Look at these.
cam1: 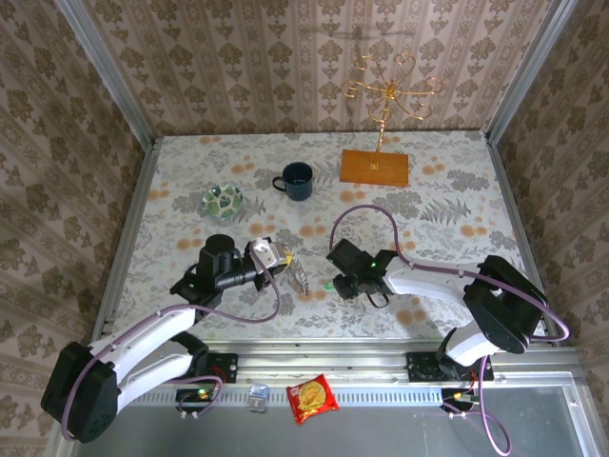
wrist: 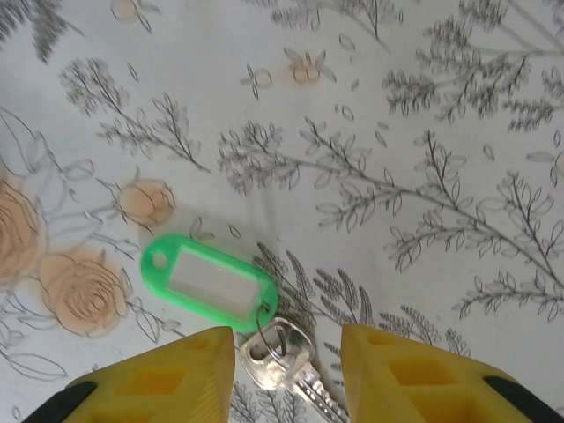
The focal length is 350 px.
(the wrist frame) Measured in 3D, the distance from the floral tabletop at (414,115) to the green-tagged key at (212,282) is 8.9 centimeters.
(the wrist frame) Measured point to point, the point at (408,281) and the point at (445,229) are 2.2 centimeters apart.
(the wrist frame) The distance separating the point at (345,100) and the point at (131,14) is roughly 7.8 centimeters.
